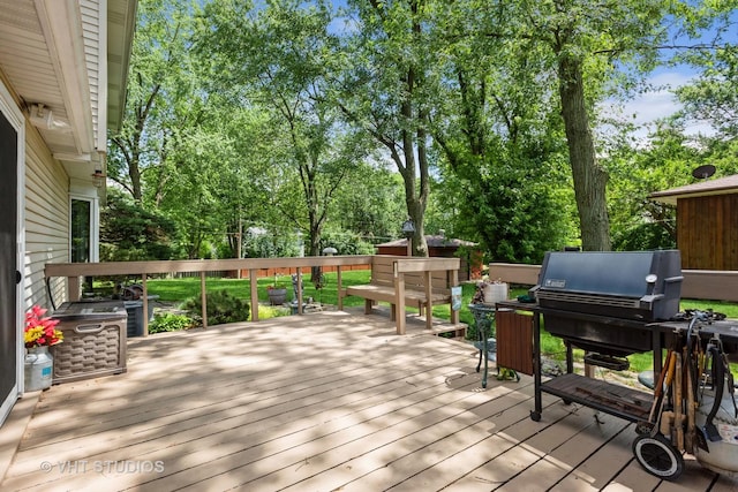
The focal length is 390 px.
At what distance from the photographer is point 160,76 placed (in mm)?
15180

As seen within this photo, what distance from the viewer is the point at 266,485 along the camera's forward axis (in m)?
1.81

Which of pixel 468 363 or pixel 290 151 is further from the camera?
pixel 290 151

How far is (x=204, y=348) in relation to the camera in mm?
4234

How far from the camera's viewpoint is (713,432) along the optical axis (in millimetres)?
1681

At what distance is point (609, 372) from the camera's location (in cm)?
364

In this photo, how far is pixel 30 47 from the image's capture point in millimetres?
2176

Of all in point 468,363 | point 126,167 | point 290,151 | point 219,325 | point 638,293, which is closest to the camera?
point 638,293

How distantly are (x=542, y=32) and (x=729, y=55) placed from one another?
313cm

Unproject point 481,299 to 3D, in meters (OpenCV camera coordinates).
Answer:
(0.93, 0.44, 3.23)

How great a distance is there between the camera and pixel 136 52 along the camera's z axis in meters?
14.5

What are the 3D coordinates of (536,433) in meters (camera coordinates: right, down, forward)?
(0.99, 1.11, 2.30)

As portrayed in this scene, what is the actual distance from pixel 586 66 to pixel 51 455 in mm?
8207

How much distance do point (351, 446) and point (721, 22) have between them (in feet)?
28.8

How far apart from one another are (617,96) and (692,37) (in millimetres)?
4297

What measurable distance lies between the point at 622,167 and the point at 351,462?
11186 mm

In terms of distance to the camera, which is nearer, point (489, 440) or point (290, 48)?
point (489, 440)

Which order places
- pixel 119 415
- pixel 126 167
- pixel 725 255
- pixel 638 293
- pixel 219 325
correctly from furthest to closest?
pixel 126 167 → pixel 725 255 → pixel 219 325 → pixel 119 415 → pixel 638 293

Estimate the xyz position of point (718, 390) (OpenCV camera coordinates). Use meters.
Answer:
(1.49, 0.61, 1.66)

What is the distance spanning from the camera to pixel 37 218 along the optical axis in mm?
4082

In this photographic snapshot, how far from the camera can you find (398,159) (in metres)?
9.88

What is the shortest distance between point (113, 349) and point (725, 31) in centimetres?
976

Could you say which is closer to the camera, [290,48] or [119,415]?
[119,415]
